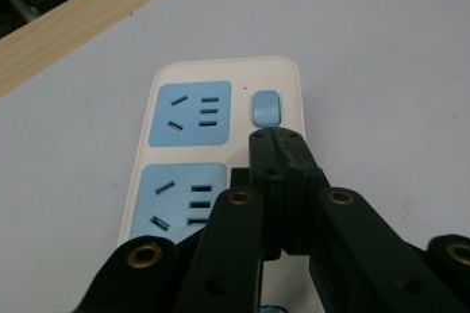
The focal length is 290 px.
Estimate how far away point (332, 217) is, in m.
0.067
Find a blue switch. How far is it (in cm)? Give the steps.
Position in the image: (265, 99)
Opposite edges: (253, 109), (280, 109)
Size in the image = 280 - 253 = 27 px
Real size ≈ 1.1 cm
Distance = focal length * real size / size in the image = 290 * 1.1 / 27 = 11.8 cm
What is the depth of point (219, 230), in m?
0.063
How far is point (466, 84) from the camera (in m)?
0.157
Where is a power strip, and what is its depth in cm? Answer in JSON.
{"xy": [219, 99], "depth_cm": 13.1}
